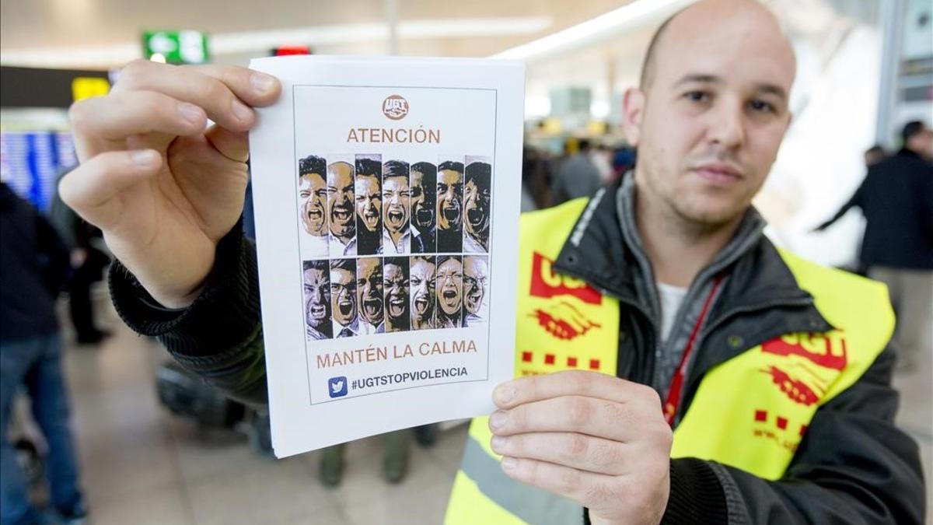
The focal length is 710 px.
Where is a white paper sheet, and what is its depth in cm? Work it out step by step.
Pixel: (382, 238)
Endpoints: (365, 435), (404, 59)
Apparent span = sqrt((404 - 365)^2 + (435 - 59)^2) = 378 px
Actual span ≈ 22.1 cm
Distance from the camera = focal length * actual span / apparent span = 710 * 22.1 / 378 = 41.5 cm
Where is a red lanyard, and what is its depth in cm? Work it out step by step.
Pixel: (685, 358)
Endpoints: (666, 419), (718, 275)
Apparent span = sqrt((718 - 666)^2 + (419 - 275)^2) = 153 px
Actual span ≈ 13.1 cm
Distance from the camera = focal length * actual span / apparent span = 710 * 13.1 / 153 = 60.8 cm
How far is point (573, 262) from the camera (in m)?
0.624
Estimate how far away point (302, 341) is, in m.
0.415
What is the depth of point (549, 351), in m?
0.609
